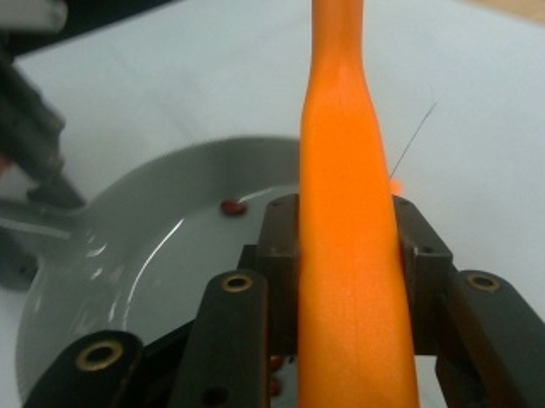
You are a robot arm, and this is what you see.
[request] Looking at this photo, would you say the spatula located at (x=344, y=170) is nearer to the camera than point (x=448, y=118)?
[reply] yes
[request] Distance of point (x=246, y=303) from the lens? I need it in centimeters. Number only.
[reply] 6.6
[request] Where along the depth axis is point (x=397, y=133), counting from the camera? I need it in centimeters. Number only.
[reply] 24.2
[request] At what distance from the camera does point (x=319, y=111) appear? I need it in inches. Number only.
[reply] 4.3
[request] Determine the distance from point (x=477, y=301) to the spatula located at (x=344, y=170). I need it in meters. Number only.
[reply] 0.044
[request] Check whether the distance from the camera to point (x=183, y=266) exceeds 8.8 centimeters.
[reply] yes
